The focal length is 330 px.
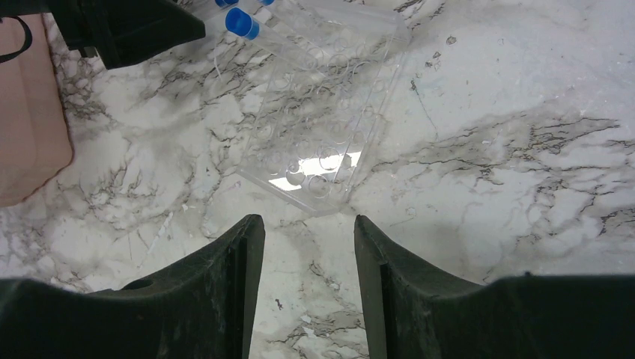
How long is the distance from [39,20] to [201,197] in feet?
1.21

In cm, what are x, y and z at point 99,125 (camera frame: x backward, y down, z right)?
(-37.7, -6.6, -25.7)

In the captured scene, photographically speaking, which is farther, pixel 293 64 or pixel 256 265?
pixel 293 64

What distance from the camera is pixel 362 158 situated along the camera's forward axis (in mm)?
233

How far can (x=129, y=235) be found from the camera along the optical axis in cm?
35.2

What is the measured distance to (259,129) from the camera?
273 mm

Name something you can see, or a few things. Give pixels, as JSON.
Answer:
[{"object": "clear plastic rack", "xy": [329, 97]}]

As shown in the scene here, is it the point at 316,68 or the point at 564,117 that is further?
the point at 316,68

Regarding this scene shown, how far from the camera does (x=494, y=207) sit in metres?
0.20

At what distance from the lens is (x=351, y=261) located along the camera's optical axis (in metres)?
0.24

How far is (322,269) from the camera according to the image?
0.25 metres

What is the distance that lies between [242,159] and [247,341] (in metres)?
0.19

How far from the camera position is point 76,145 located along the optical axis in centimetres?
40.0

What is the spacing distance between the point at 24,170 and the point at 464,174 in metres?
0.45

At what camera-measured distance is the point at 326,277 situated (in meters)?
0.25

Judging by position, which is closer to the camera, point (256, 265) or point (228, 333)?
point (228, 333)

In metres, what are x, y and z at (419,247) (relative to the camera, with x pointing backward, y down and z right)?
(-0.214, 0.044, 0.066)

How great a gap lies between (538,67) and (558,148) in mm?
48
